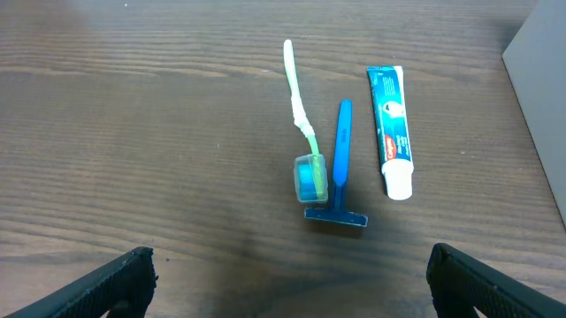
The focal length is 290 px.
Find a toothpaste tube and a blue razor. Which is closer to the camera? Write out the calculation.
Toothpaste tube: at (386, 75), depth: about 25.5 cm
Blue razor: at (337, 215), depth: about 19.5 cm
Comparison: 19.5 < 25.5
Answer: blue razor
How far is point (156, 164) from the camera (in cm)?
23.7
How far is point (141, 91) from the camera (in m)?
0.29
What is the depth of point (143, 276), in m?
0.09
